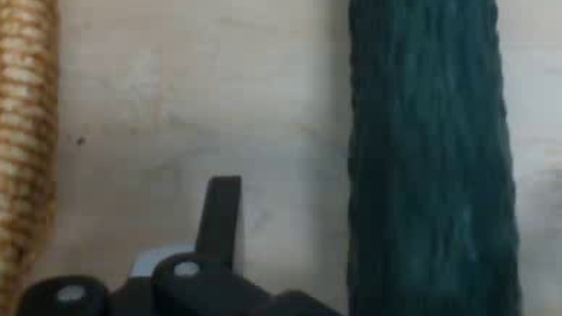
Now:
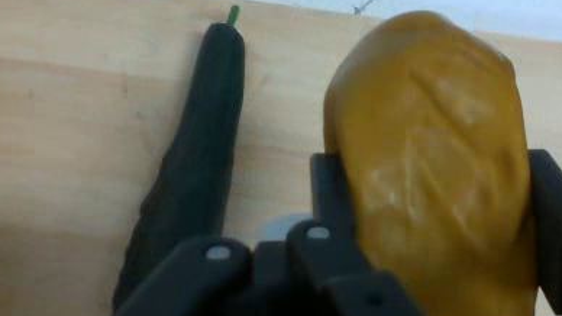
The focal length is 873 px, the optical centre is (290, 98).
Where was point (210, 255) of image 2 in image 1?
on the gripper
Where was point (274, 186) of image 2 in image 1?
out of view
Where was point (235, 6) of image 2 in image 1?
out of view
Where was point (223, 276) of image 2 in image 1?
on the gripper
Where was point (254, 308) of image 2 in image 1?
moved
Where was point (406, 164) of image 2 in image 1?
out of view
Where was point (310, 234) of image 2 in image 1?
on the gripper
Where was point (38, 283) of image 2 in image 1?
out of view
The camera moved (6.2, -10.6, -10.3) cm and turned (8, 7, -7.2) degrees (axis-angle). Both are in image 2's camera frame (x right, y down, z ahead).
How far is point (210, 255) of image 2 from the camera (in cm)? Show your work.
Same point in image 1: it moves with the camera, so can't triangulate
Estimated depth ≈ 14.3 cm
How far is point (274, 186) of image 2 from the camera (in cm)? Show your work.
Same point in image 1: out of view, so can't triangulate
Estimated depth ≈ 37.3 cm
